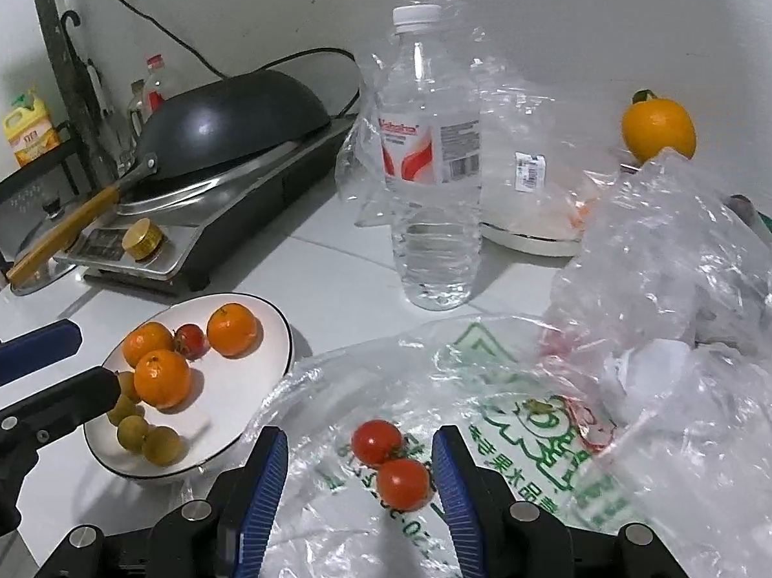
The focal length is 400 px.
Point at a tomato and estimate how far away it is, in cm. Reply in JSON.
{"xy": [377, 440], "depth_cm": 21.1}
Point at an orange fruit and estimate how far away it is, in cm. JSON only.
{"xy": [233, 329], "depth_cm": 28.8}
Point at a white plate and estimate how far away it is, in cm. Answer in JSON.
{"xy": [215, 420], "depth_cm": 26.0}
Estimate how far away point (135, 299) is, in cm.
42.0
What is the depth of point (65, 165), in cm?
91.7
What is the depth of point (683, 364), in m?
0.163
